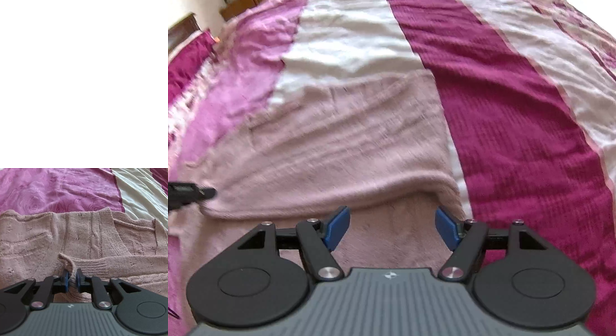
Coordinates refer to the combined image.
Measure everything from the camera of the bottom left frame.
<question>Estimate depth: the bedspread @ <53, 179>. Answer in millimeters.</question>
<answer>approximately 268mm</answer>
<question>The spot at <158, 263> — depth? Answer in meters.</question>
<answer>approximately 0.214m</answer>
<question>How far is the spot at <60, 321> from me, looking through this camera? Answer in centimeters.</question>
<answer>approximately 4.9cm</answer>
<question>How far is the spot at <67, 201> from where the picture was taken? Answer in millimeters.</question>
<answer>approximately 236mm</answer>
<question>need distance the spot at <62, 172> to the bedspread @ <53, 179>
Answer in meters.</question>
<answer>approximately 0.062m</answer>
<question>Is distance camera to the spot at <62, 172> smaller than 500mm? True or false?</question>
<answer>true</answer>
